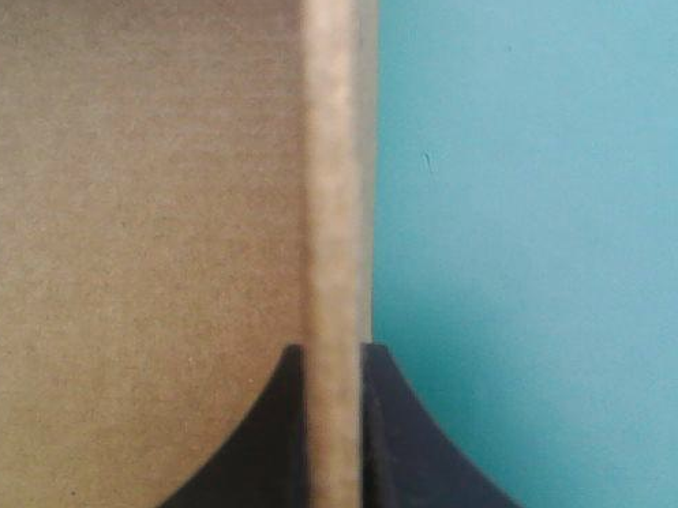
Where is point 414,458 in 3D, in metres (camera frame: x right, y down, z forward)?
(0.009, 0.025, 0.085)

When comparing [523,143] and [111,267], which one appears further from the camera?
[523,143]

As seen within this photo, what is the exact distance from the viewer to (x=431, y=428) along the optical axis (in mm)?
91

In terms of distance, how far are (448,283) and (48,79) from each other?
11.11 inches

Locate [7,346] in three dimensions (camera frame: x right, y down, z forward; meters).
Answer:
(-0.083, 0.023, 0.170)

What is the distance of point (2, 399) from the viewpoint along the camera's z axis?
0.172 metres

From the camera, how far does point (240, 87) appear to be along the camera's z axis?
0.154 meters

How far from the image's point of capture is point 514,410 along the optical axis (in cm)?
37.3

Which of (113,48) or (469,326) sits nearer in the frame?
(113,48)

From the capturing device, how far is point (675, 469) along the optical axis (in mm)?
348

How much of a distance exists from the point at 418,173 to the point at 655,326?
158mm

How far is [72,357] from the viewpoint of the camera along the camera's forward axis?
0.168m

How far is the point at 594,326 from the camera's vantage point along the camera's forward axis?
0.374 metres

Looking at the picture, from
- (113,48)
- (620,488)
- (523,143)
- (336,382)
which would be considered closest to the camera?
(336,382)

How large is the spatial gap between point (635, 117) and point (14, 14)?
1.148ft

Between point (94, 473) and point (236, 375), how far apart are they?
0.045m

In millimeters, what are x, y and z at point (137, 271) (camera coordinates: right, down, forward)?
(-49, 4, 163)

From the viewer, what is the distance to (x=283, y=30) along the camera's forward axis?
0.151 m

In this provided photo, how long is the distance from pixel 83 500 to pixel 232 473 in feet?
0.379

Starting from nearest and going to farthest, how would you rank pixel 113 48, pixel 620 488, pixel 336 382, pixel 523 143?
pixel 336 382 → pixel 113 48 → pixel 620 488 → pixel 523 143

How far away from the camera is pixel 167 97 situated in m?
0.156

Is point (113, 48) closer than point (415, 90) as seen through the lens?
Yes

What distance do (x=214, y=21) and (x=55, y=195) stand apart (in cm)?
5.7
